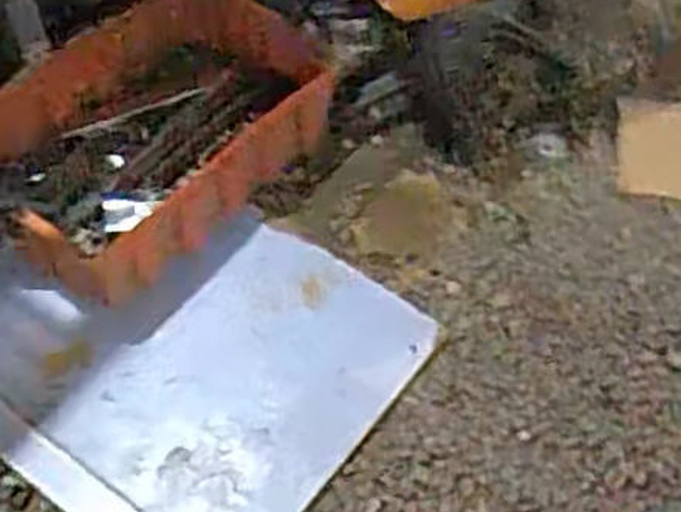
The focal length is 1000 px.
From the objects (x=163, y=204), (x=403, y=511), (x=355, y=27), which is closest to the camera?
(x=403, y=511)

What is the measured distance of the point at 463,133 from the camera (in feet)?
5.578

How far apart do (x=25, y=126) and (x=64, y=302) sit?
0.304m

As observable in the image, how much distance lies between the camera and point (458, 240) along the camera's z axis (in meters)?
1.602

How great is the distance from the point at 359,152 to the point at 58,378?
59.2cm

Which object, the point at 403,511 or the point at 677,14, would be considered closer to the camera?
the point at 403,511

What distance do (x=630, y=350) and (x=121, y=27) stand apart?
93.5cm

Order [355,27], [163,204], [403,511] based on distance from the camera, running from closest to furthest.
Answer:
[403,511] → [163,204] → [355,27]

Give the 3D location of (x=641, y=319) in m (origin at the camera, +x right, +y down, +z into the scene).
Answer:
(0.463, 0.098, 1.526)

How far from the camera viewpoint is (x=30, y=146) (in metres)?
1.632

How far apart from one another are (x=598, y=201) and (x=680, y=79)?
349mm

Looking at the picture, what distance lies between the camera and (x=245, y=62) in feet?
5.308

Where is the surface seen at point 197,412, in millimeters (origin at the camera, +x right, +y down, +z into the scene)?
(-204, 223, 1455)

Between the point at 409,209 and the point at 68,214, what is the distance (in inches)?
20.96

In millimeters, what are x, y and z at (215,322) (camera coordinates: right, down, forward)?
(-185, 99, 1508)

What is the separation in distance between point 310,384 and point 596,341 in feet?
1.438

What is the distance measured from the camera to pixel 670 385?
1.448m

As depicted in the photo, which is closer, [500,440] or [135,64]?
[500,440]

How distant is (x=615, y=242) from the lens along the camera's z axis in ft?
5.257

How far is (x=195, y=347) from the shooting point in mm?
1497

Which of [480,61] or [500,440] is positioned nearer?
[500,440]

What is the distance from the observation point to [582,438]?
1.422m

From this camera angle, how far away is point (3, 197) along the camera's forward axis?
1.571 meters
